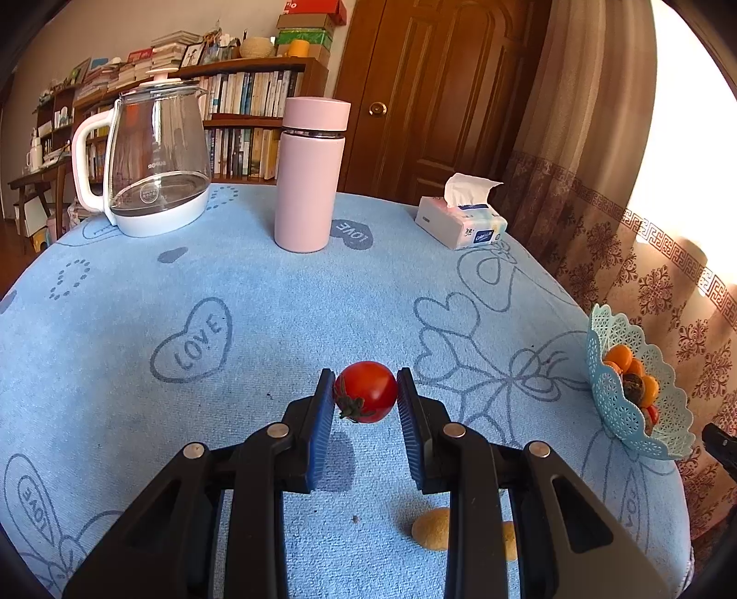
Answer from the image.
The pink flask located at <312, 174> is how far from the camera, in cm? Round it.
24 cm

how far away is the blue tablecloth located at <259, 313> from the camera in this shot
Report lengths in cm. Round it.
21 cm

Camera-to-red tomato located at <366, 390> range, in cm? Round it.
11 cm

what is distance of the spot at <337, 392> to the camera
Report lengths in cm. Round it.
11 cm

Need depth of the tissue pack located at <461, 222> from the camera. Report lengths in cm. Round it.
35 cm

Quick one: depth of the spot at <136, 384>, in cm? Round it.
13 cm

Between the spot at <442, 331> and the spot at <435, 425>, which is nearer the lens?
the spot at <435, 425>

